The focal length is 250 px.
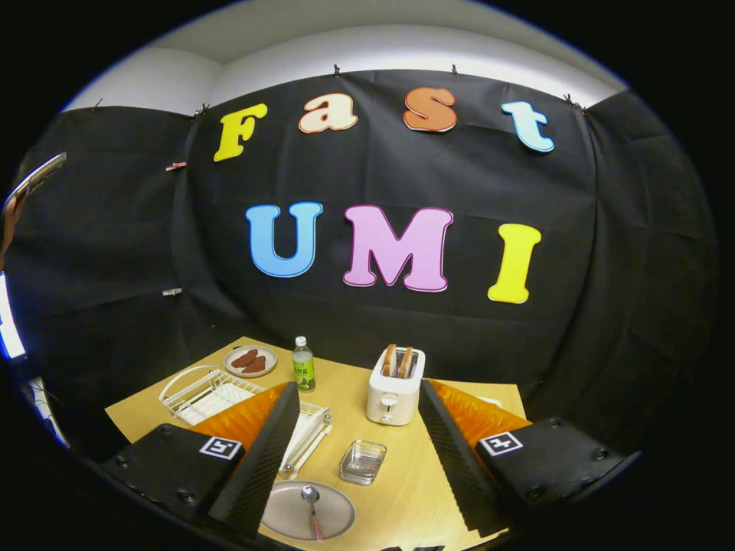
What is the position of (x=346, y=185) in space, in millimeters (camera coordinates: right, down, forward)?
(-68, -341, 777)

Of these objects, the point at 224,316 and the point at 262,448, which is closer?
the point at 262,448

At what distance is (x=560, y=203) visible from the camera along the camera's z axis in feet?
2.084

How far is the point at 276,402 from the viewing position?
0.352ft

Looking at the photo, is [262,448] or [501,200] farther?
[501,200]

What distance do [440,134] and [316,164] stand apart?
0.437m

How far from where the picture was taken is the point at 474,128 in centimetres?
64.2

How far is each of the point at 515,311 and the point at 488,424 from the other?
2.659 ft

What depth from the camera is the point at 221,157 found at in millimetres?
847

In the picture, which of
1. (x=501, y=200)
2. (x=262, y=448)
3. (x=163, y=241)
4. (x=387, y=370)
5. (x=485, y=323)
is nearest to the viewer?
(x=262, y=448)

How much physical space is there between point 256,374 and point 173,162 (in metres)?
1.161

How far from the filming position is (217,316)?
3.334ft

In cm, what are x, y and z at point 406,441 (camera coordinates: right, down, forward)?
(9.6, 44.3, 45.9)

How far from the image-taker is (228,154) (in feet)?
2.752

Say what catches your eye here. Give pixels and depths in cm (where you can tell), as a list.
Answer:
- dish rack (210,394): 54.6 cm
- plate (294,520)

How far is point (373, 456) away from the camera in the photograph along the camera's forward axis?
1.195 ft

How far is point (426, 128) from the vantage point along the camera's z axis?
679 millimetres

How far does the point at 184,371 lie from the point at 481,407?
2.988ft
